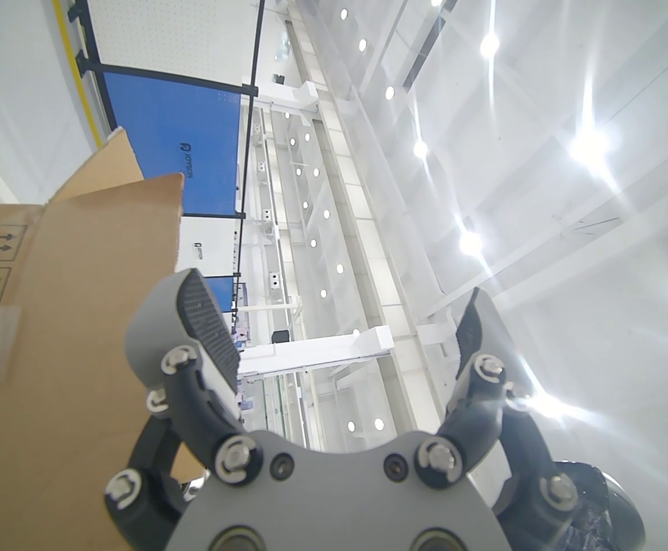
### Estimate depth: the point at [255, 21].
164.9 centimeters

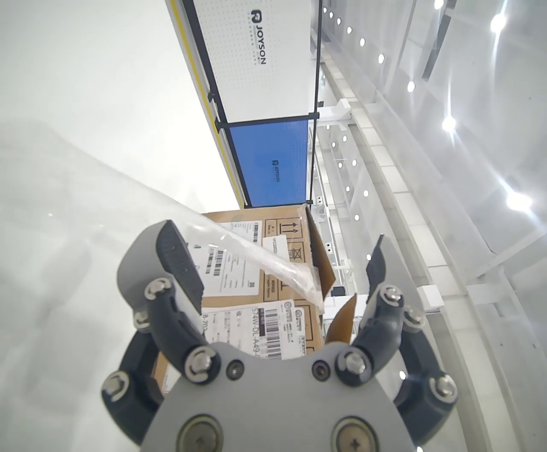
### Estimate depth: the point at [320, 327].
19.7 centimeters

